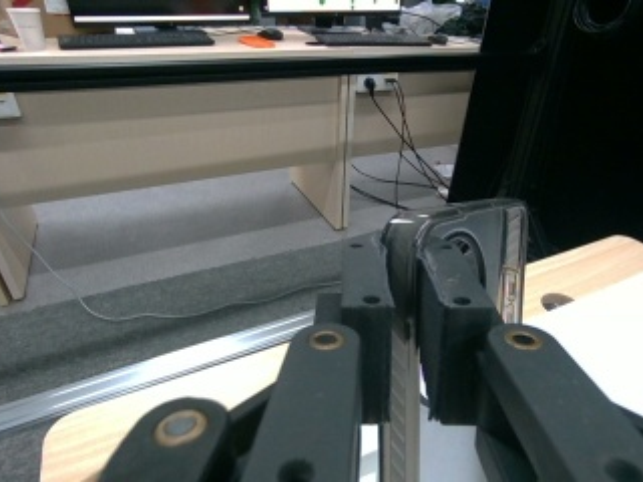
[INFO] the spot at (330, 183) z distance from camera: 1.88 m
[INFO] distance between the spot at (105, 221) and the thin grey phone case seen at (499, 250): 2.08 m
[INFO] the spot at (344, 173) z-depth: 1.78 m
[INFO] camera depth of the thin grey phone case seen at (499, 250): 0.15 m
[INFO] farther from lens, the spot at (583, 29) or the spot at (181, 320): the spot at (181, 320)
[INFO] farther from camera (the spot at (105, 221) vs the spot at (408, 322)): the spot at (105, 221)
[INFO] the spot at (131, 376) depth from viewpoint: 1.25 m
